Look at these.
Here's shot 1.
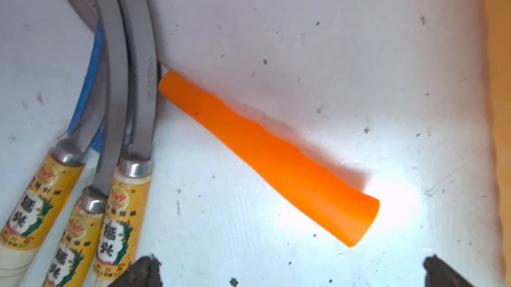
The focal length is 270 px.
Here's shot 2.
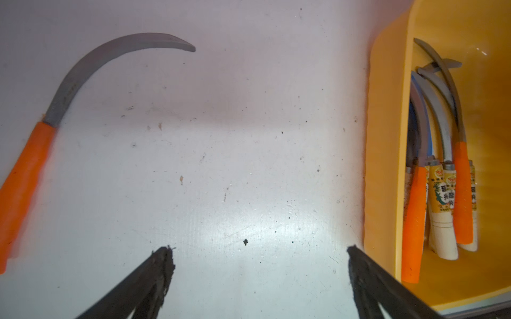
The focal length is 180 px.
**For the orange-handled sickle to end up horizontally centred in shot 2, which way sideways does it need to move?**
right

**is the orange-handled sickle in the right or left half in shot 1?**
right

